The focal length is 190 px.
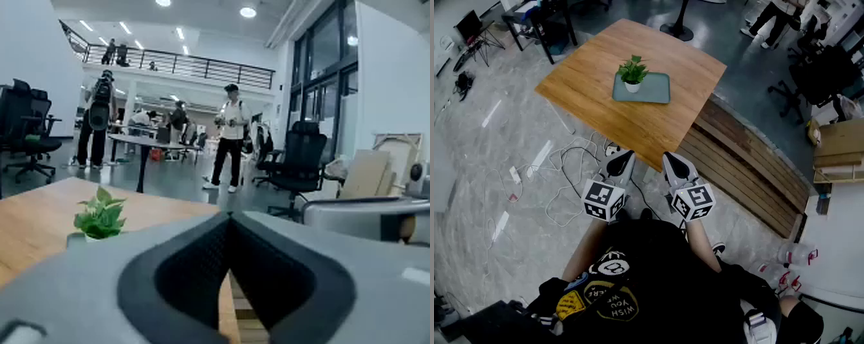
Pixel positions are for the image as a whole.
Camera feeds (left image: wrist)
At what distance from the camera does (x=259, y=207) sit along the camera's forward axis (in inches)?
105.34

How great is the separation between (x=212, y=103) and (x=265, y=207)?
485.8cm

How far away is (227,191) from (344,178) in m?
1.857

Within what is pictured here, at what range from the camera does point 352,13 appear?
8.597 feet

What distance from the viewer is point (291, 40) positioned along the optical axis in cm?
514.9

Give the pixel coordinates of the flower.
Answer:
(99, 215)

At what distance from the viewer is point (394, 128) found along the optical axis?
180.7 cm

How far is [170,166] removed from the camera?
14.167 feet

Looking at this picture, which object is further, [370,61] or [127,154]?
[127,154]

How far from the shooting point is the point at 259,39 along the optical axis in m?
5.886

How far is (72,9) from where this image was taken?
5157 mm

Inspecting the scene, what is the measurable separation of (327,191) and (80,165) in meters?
3.887

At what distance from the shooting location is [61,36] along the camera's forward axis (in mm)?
3108

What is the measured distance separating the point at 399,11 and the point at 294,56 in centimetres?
503.9

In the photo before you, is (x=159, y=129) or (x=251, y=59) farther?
(x=251, y=59)

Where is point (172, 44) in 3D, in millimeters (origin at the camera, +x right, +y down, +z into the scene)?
(-1776, -4945, 6534)

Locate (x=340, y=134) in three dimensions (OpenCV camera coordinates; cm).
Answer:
(247.6, -64.0, 334.1)

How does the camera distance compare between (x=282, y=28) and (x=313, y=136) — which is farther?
(x=282, y=28)
